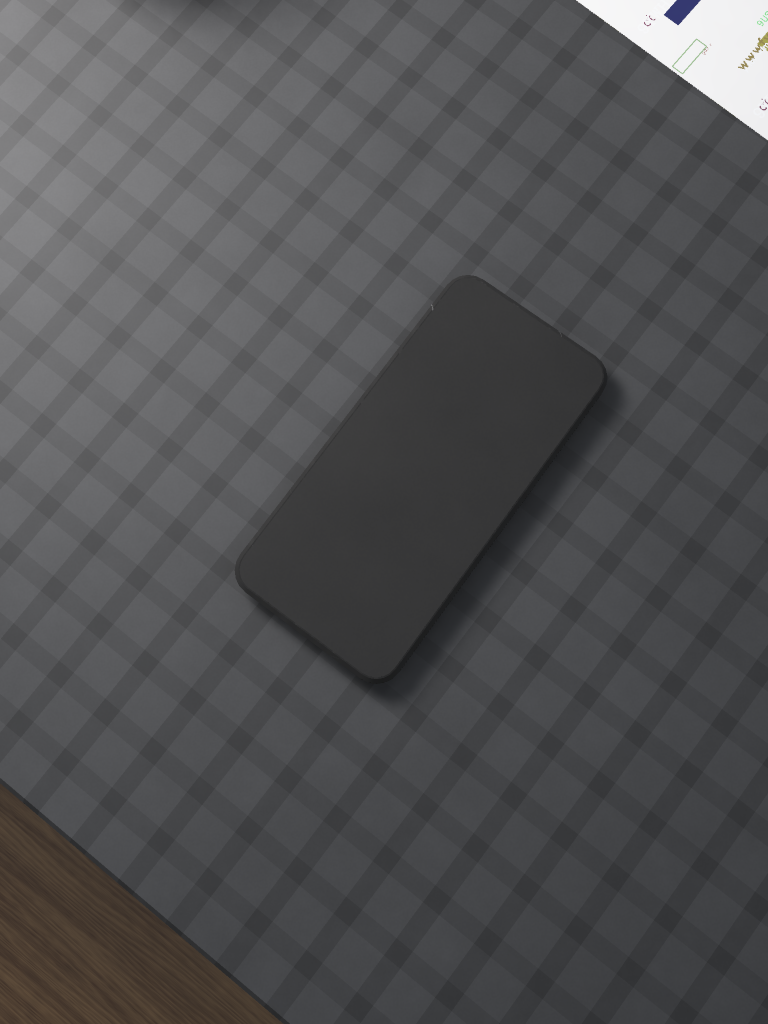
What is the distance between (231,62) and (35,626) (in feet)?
0.763

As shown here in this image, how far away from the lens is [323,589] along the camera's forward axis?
370 millimetres

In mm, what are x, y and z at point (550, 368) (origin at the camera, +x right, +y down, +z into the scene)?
(61, -52, 384)

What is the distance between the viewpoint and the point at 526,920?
0.357 m

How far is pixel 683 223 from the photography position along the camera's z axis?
1.319 ft

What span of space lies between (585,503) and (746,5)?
0.214 meters

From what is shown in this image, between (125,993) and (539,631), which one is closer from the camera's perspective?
(539,631)

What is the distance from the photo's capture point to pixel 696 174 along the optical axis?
1.331 feet

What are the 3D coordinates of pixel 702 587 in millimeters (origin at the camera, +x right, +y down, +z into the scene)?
(114, 27, 377)

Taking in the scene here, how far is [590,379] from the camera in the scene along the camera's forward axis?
38.3 cm

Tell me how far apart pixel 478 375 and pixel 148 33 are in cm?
19.5

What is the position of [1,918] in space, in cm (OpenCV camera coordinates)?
(-38.2, 40.6, 105.0)

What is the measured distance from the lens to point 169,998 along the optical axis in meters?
1.034

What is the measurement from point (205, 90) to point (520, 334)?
160 millimetres

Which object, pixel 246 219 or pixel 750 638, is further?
pixel 246 219

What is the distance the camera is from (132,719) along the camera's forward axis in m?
0.371

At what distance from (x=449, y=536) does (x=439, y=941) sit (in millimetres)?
138

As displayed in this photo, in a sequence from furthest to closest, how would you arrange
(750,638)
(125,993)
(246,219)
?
(125,993) → (246,219) → (750,638)

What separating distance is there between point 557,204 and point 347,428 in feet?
0.398

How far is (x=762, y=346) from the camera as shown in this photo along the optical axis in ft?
1.289

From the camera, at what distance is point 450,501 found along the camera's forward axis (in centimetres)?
37.5

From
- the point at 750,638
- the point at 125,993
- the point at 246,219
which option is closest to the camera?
the point at 750,638
